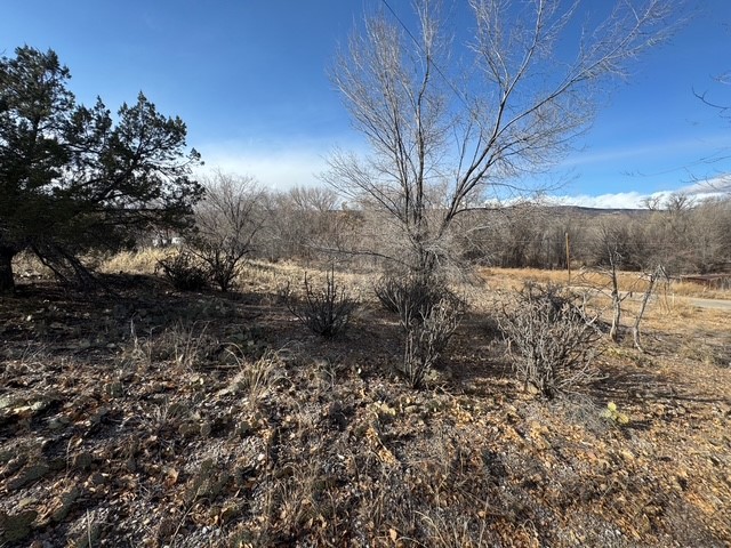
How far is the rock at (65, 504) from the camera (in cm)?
162.4
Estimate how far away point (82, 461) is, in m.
1.882
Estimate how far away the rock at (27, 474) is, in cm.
176.3
